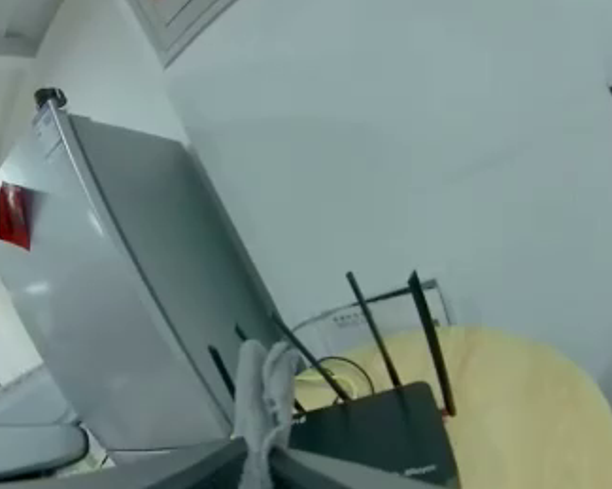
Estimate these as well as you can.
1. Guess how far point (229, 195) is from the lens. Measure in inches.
around 29 inches
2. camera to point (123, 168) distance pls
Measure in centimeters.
around 62 centimeters
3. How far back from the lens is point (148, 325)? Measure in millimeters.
around 501 millimeters
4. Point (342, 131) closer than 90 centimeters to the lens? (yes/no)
yes
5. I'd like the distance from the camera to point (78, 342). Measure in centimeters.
around 55 centimeters
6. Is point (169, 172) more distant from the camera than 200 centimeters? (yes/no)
no
